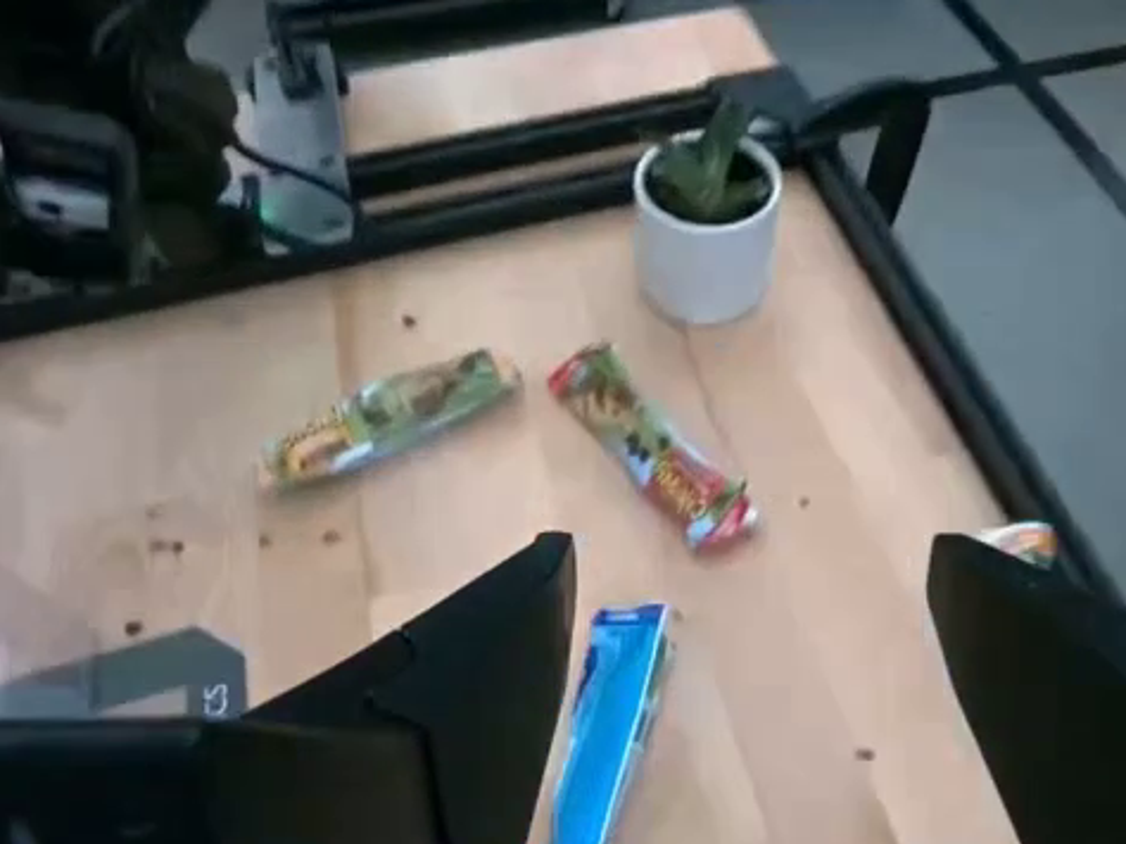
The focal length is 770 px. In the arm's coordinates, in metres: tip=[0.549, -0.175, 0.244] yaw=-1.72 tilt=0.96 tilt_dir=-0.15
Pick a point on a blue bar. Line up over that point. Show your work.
Blue bar: pixel (606, 719)
Going straight down, the gripper lands at: (706, 818)
Gap right in the picture ≈ -0.039 m
Gap up in the picture ≈ 0.033 m
Picture right, in the arm's axes = (cos(yaw), sin(yaw)) = (cos(-1.72), sin(-1.72)) = (-0.149, -0.989)
Picture up, in the arm's axes = (-sin(yaw), cos(yaw)) = (0.989, -0.149)
Move = gap right × picture right + gap up × picture up = -0.039 × (-0.149, -0.989) + 0.033 × (0.989, -0.149) = (0.038, 0.034) m
Goal = tip + move = (0.549, -0.175) + (0.038, 0.034) = (0.587, -0.141) m
Length of the move = √(0.038² + 0.034²) = 0.051 m
Lined up before the move (within 0.02 m)? 0.051 ≥ 0.02, so no
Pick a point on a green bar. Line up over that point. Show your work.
Green bar: pixel (383, 414)
Going straight down, the gripper lands at: (706, 818)
Gap right in the picture ≈ -0.157 m
Gap up in the picture ≈ 0.175 m
Picture right, in the arm's axes = (cos(yaw), sin(yaw)) = (cos(-1.72), sin(-1.72)) = (-0.149, -0.989)
Picture up, in the arm's axes = (-sin(yaw), cos(yaw)) = (0.989, -0.149)
Move = gap right × picture right + gap up × picture up = -0.157 × (-0.149, -0.989) + 0.175 × (0.989, -0.149) = (0.196, 0.129) m
Goal = tip + move = (0.549, -0.175) + (0.196, 0.129) = (0.745, -0.046) m
Length of the move = √(0.196² + 0.129²) = 0.235 m
Lined up before the move (within 0.02 m)? 0.235 ≥ 0.02, so no
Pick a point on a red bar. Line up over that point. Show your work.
Red bar: pixel (647, 445)
Going straight down, the gripper lands at: (706, 818)
Gap right in the picture ≈ -0.027 m
Gap up in the picture ≈ 0.158 m
Picture right, in the arm's axes = (cos(yaw), sin(yaw)) = (cos(-1.72), sin(-1.72)) = (-0.149, -0.989)
Picture up, in the arm's axes = (-sin(yaw), cos(yaw)) = (0.989, -0.149)
Move = gap right × picture right + gap up × picture up = -0.027 × (-0.149, -0.989) + 0.158 × (0.989, -0.149) = (0.160, 0.003) m
Goal = tip + move = (0.549, -0.175) + (0.160, 0.003) = (0.709, -0.172) m
Length of the move = √(0.160² + 0.003²) = 0.160 m
Lined up before the move (within 0.02 m)? 0.160 ≥ 0.02, so no
